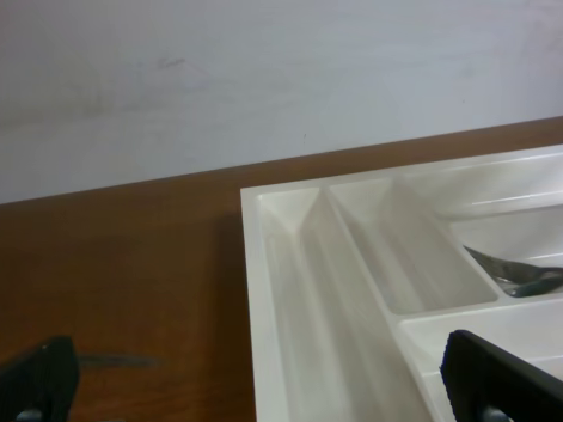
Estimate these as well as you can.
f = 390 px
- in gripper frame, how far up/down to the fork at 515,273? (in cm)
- Down 12.2 cm
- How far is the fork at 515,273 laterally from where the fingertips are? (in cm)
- Right 22.3 cm
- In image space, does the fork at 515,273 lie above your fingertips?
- Yes
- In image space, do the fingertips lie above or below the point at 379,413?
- Above
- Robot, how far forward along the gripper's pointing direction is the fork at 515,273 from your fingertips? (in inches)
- 8.4 in
